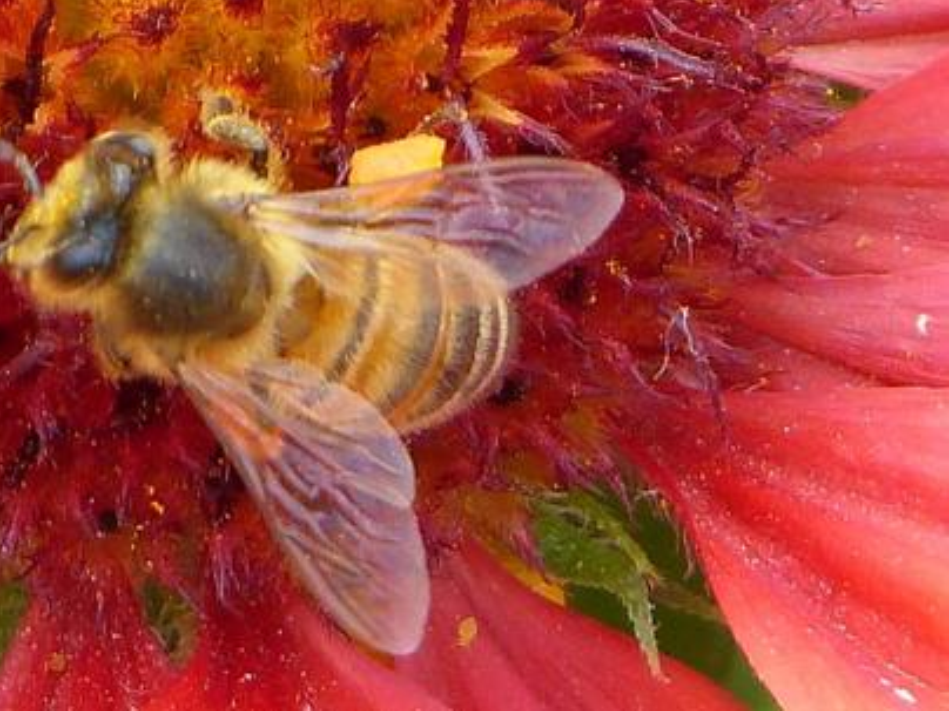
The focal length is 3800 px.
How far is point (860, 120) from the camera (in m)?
0.110
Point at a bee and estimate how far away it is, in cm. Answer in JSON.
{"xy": [308, 322], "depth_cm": 9.0}
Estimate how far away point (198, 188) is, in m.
0.090
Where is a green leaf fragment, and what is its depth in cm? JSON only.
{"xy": [600, 559], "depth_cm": 10.1}
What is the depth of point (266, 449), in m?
0.088
